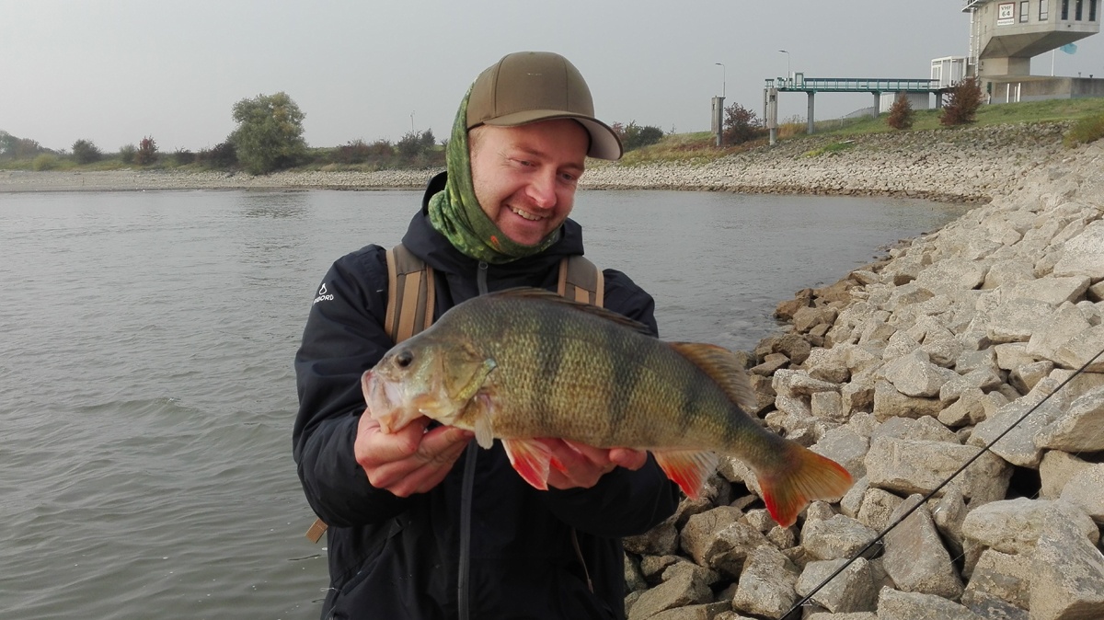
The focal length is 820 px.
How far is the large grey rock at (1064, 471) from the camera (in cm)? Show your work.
Opposite edges: (1040, 497), (1080, 458)
Real span: about 27.7 cm
Span in the image = sqrt((1080 - 1040)^2 + (497 - 458)^2) = 56 px
Depth = focal length * real span / span in the image = 820 * 27.7 / 56 = 405.6 cm
